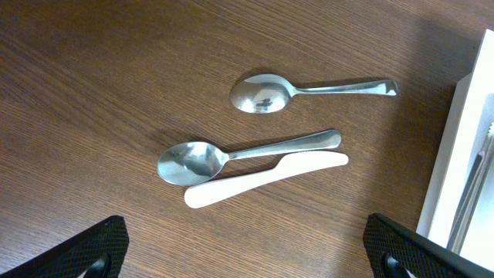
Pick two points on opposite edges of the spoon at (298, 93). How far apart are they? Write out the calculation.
True size ≈ 18.9 cm
Opposite edges: (231, 93), (396, 93)
Apparent size = 396 − 231 = 165 px
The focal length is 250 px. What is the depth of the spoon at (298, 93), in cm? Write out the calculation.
Depth = focal length × true size ÷ apparent size = 250 × 18.9 ÷ 165 = 28.6 cm
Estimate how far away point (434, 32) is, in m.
0.30
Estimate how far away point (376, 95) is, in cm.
28.4
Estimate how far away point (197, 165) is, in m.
0.24
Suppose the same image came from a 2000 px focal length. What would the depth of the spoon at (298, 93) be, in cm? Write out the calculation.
Depth = focal length × true size ÷ apparent size = 2000 × 18.9 ÷ 165 = 229.1 cm
